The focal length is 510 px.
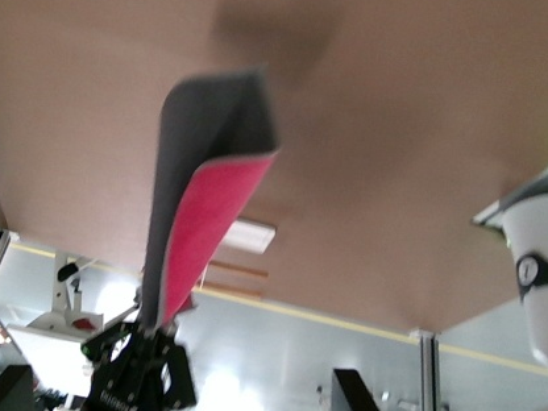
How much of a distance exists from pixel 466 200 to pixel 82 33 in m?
0.640

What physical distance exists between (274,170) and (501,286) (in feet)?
1.894

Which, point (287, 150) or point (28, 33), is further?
point (287, 150)

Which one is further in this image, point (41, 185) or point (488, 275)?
point (488, 275)

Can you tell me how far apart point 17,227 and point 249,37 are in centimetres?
86.4

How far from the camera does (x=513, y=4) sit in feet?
1.788

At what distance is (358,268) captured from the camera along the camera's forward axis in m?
1.122

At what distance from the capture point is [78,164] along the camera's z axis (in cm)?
90.6

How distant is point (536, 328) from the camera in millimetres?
738

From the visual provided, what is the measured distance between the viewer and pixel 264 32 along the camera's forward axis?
23.91 inches

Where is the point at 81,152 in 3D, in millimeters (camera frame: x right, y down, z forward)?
(-343, -95, 874)

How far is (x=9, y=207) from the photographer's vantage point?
1.101 meters

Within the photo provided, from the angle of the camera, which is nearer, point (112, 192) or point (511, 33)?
point (511, 33)

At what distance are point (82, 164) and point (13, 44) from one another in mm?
280

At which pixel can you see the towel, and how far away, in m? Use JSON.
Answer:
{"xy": [204, 185], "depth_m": 0.459}

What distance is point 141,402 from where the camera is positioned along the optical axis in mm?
577

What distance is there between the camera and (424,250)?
101.6 centimetres

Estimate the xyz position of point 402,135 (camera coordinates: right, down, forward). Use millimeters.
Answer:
(179, -100, 738)
